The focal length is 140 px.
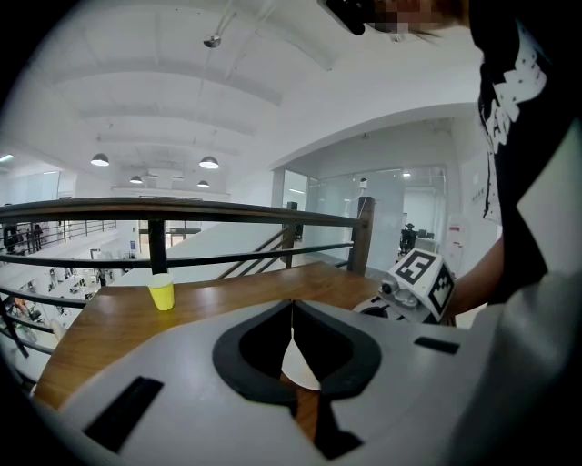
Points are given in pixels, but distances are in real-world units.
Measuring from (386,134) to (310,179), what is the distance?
8.048 feet

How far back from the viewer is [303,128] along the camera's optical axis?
204.2 cm

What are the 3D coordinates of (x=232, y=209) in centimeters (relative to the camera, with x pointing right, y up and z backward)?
(-23.4, 9.2, -52.9)

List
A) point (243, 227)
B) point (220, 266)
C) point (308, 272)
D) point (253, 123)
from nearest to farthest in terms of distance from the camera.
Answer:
1. point (308, 272)
2. point (220, 266)
3. point (243, 227)
4. point (253, 123)

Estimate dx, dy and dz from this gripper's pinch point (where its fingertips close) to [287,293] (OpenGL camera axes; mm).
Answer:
(-16, -149, -323)

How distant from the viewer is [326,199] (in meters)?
4.049

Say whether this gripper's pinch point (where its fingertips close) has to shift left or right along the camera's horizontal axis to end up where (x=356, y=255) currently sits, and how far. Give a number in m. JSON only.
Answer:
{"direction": "right", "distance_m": 0.699}

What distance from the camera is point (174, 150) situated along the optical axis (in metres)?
3.465

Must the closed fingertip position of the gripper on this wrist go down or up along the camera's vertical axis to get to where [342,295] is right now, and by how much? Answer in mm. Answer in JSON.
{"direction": "down", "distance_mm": 165}

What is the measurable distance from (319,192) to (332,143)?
8.085 ft

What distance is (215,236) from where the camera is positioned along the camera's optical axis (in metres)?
1.813

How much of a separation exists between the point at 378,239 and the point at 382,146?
212.9 cm

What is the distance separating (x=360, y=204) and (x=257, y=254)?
50.22 inches

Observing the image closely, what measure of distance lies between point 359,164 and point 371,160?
1.041ft

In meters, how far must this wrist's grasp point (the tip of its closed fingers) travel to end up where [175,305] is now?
0.390

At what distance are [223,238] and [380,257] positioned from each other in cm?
332.0

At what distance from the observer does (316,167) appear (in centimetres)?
390.0

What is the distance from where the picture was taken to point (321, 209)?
13.846 feet

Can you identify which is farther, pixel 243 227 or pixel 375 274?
pixel 375 274

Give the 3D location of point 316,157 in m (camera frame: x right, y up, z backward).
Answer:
(0.701, 2.046, -3.411)

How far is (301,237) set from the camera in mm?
4459

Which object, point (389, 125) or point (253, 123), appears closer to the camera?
point (389, 125)

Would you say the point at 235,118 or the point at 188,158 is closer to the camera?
the point at 235,118

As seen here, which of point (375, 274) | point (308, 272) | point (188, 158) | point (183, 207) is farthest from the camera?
point (188, 158)

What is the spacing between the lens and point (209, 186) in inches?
223.96

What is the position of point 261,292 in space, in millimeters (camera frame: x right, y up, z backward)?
(-94, -198, -424)

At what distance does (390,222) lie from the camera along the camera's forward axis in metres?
2.711
